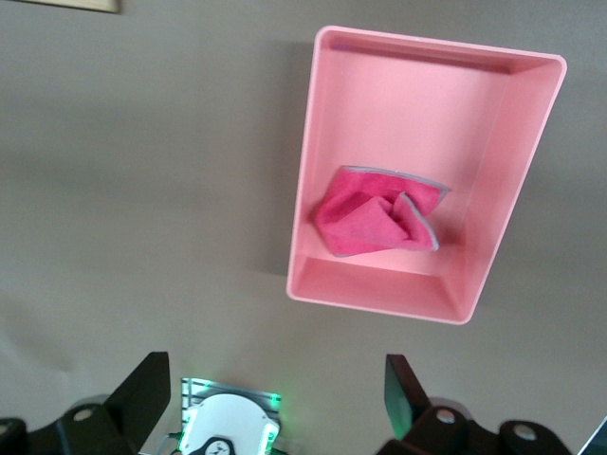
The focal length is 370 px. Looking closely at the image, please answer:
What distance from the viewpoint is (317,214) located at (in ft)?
1.693

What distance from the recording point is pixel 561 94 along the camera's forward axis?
17.46 inches

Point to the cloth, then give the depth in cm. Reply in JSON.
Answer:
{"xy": [375, 223], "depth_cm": 45.1}

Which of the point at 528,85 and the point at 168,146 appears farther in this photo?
the point at 168,146

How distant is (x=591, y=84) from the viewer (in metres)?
0.436

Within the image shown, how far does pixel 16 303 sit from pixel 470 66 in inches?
32.80

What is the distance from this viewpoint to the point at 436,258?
0.550 m

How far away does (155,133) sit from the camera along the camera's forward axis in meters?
0.512

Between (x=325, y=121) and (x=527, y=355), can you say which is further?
(x=527, y=355)

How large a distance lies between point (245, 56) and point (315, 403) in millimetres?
608

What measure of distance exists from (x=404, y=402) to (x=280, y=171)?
429 millimetres

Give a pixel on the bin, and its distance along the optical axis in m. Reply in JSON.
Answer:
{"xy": [379, 295], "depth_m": 0.505}

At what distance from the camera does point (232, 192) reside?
53.9cm

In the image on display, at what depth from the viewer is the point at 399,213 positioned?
47.7 cm

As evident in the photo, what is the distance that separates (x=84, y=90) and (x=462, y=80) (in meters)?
0.496

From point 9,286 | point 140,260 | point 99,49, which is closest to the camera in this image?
point 99,49

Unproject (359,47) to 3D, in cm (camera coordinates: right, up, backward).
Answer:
(6.5, 21.9, -44.2)

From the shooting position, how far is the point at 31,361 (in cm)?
72.6

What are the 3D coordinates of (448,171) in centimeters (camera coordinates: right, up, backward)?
(19.3, 7.9, -49.6)
